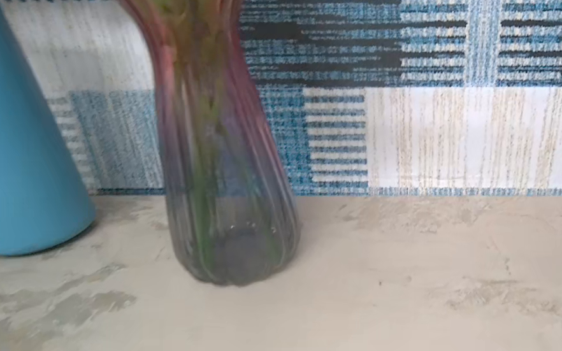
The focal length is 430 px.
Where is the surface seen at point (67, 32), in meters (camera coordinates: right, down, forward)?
(-0.214, -0.135, 0.573)

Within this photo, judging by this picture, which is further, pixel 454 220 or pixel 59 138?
pixel 59 138

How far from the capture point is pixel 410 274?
1.136 feet

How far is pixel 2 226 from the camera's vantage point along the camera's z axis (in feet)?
1.491

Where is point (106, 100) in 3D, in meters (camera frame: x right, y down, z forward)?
(-0.187, -0.073, 0.590)

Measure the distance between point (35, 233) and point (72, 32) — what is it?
220 millimetres

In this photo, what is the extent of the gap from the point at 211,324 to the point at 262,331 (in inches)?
1.64

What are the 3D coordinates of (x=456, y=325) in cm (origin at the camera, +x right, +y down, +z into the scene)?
(12.5, 10.1, 28.0)

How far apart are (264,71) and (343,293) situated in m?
0.273

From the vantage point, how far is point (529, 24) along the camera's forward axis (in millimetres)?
416

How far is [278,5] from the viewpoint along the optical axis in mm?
494

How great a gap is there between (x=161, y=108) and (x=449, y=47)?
289mm

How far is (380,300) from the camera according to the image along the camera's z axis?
32.2cm

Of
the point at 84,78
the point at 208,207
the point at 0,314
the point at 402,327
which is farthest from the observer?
the point at 84,78

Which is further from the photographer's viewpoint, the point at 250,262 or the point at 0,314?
the point at 0,314

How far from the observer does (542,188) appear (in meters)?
0.458

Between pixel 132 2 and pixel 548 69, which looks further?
pixel 548 69

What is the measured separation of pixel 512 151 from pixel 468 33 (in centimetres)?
13.2

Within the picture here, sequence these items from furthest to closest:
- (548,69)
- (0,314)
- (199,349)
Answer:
(548,69) > (0,314) > (199,349)

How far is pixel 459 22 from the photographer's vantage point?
1.443 ft

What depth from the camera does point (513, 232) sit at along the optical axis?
0.375m

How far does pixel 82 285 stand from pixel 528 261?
0.382 meters

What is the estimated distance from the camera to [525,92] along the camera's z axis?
0.436 meters
